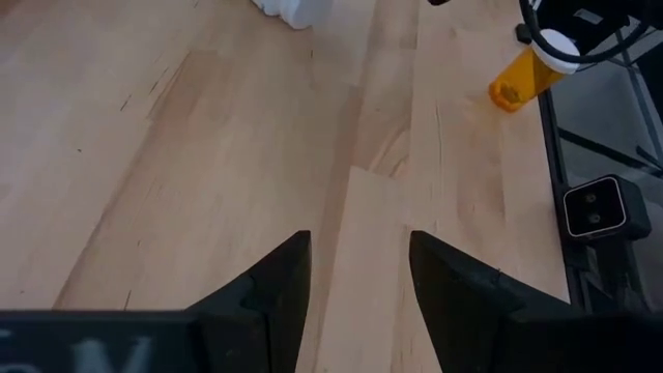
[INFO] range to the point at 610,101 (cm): 184.4
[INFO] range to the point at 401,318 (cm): 21.9
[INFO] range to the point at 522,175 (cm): 31.0
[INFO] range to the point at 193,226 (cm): 20.1
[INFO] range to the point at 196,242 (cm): 19.8
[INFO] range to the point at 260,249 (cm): 20.8
